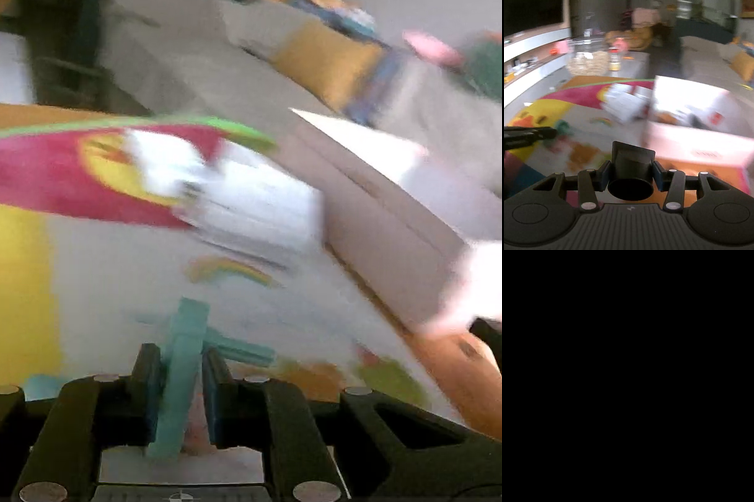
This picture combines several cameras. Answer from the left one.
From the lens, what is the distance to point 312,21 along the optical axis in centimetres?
152.8

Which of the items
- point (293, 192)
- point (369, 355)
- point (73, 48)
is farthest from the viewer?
point (73, 48)

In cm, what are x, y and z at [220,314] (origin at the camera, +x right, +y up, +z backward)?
(-1.5, -3.1, -22.8)

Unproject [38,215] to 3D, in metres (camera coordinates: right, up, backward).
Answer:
(-0.115, 0.020, -0.236)

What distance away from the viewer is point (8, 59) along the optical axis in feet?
3.05

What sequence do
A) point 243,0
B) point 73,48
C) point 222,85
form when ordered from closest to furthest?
1. point 222,85
2. point 73,48
3. point 243,0

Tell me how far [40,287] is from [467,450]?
0.18 meters

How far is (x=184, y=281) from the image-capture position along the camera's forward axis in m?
0.24

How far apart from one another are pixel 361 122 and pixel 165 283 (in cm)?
131.3

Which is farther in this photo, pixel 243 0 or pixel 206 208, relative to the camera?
pixel 243 0

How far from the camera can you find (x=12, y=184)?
25.2 centimetres

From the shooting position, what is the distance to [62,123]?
0.38 metres

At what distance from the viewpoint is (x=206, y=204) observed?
27.5 cm

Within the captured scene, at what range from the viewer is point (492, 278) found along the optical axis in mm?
287

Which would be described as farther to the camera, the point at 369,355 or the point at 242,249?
the point at 242,249

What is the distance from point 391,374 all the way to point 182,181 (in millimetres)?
182

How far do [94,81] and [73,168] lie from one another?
171.1 cm

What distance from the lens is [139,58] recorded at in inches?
57.82

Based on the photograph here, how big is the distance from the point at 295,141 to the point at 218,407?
0.30m

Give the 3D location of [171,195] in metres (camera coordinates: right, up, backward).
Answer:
(-0.054, 0.038, -0.313)

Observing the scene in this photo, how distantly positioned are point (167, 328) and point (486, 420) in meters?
0.19

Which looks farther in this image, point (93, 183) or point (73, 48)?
point (73, 48)

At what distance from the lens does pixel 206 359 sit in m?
0.13
